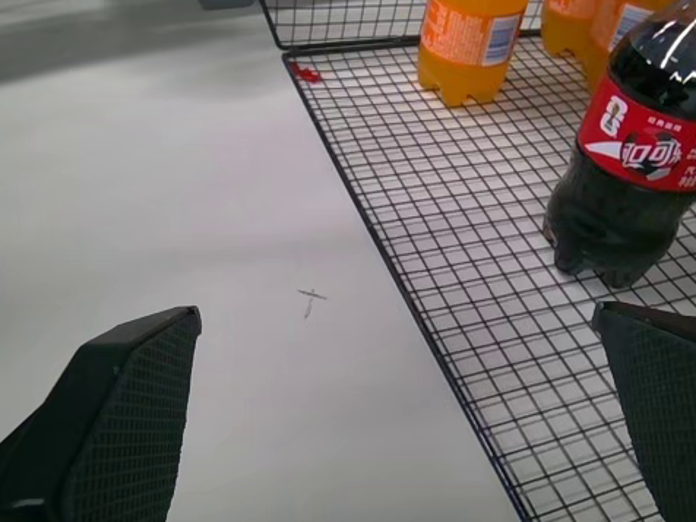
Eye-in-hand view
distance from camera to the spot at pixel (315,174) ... 34.2 cm
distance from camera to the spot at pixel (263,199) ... 32.1 cm
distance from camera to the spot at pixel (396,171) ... 35.1 cm
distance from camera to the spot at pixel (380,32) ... 47.2 cm
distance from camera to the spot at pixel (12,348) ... 23.8 cm
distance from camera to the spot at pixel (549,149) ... 38.2 cm
